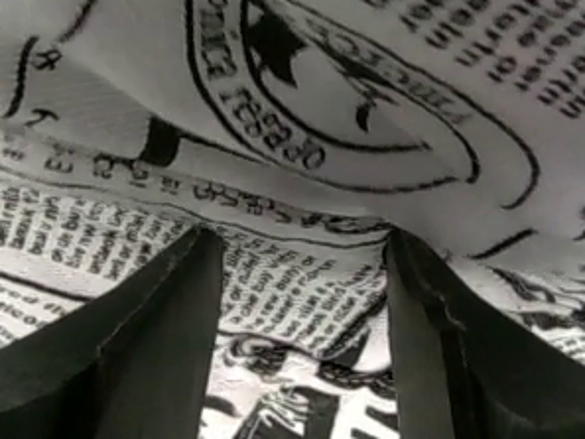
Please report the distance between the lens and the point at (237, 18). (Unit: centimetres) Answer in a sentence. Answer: In this image, the depth of the point at (237, 18) is roughly 10.5 cm.
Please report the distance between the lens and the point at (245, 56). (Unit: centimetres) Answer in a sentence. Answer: In this image, the depth of the point at (245, 56) is roughly 11.1 cm.
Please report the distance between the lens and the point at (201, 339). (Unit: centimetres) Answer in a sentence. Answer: In this image, the depth of the point at (201, 339) is roughly 12.7 cm.
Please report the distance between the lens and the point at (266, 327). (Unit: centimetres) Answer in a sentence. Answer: In this image, the depth of the point at (266, 327) is roughly 17.4 cm.
